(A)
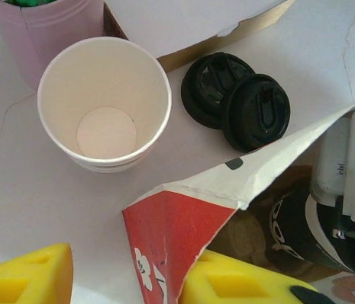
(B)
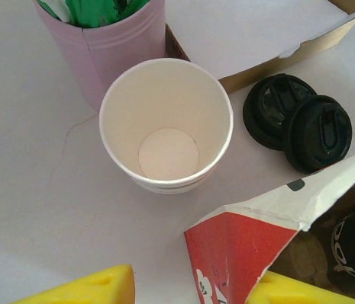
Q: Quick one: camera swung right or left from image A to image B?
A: left
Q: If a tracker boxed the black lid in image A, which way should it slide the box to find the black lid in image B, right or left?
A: right
